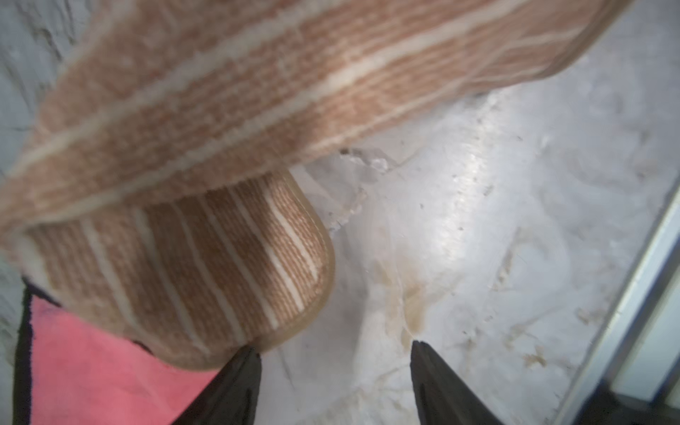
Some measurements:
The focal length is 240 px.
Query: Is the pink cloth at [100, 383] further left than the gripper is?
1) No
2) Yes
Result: 2
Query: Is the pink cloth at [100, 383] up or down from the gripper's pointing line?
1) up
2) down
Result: 2
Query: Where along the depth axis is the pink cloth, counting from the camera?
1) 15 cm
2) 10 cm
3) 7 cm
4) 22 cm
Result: 1
